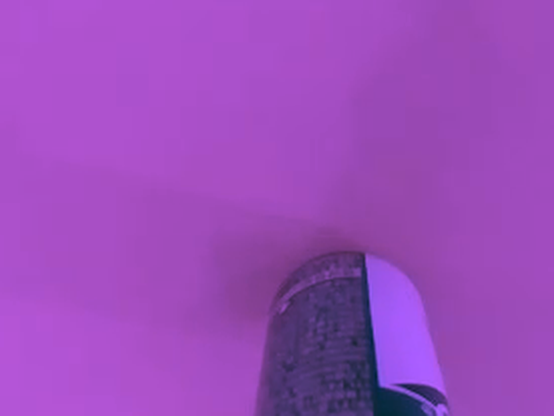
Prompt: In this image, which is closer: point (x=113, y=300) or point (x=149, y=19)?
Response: point (x=149, y=19)

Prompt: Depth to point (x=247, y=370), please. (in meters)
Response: about 0.269 meters

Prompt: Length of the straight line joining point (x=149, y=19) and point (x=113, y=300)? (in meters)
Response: about 0.101 meters

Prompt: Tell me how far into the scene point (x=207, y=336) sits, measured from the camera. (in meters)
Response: about 0.264 meters

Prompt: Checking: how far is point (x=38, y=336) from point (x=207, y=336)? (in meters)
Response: about 0.067 meters

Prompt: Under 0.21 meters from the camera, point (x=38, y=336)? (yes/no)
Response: no

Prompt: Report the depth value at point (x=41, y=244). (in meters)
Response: about 0.254 meters

